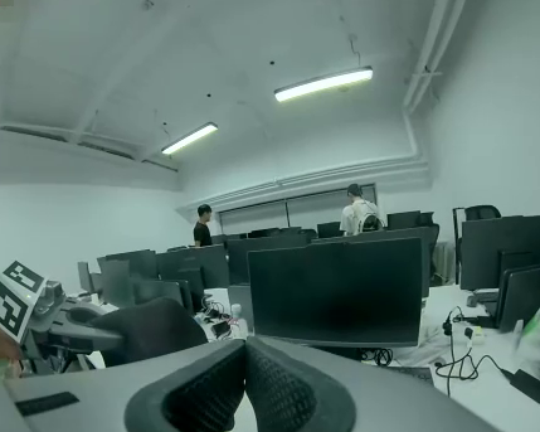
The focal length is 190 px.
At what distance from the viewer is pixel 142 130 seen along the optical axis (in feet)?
10.192

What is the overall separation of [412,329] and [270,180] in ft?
10.562

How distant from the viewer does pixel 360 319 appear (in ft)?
1.609

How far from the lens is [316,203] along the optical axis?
388.5 centimetres

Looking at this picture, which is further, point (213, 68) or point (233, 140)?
point (233, 140)

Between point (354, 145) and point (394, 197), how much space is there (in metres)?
1.169

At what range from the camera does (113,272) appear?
993mm

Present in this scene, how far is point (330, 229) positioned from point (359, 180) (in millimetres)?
1135

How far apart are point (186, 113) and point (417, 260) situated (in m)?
3.722

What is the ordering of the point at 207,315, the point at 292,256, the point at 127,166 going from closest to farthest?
1. the point at 292,256
2. the point at 207,315
3. the point at 127,166

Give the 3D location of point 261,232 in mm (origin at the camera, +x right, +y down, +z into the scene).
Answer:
(-193, 360, 4193)

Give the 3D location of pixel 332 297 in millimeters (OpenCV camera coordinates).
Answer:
(194, 240, 527)

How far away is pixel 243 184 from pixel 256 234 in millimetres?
1144

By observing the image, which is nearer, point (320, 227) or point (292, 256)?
point (292, 256)

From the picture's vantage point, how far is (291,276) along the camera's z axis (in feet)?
1.900

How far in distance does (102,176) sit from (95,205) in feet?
2.016

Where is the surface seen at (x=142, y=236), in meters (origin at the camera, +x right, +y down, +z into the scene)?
(-2.643, 0.360, 3.431)

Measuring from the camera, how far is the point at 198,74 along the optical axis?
90.33 inches

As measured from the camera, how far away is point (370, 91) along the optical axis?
2.924m

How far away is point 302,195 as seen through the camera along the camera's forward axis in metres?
3.988

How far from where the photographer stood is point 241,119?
137.39 inches

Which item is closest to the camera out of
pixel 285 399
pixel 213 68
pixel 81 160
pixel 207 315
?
pixel 285 399
